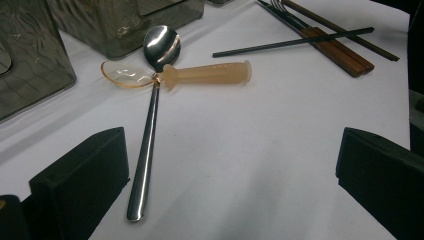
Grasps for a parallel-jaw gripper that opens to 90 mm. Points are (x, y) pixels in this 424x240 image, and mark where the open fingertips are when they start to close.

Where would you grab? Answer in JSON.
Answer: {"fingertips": [[202, 60], [213, 96]]}

